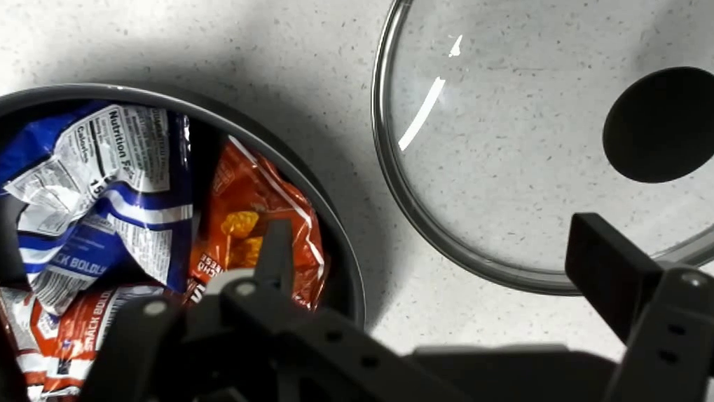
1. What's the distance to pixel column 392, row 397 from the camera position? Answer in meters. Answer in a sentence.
The depth is 0.077 meters.
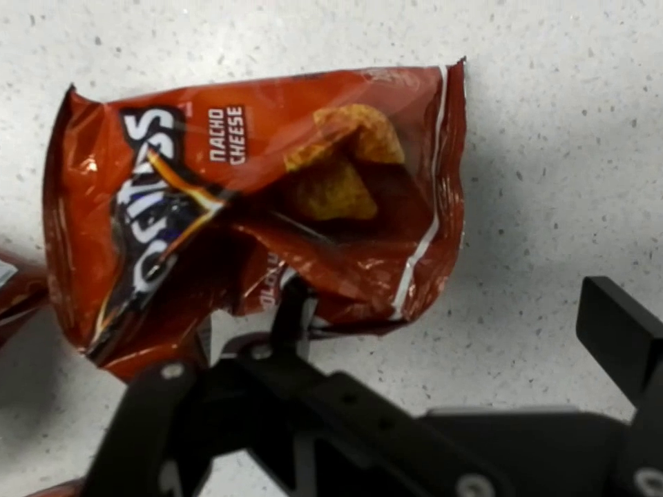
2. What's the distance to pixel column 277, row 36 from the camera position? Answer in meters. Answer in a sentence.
The depth is 0.193 meters.
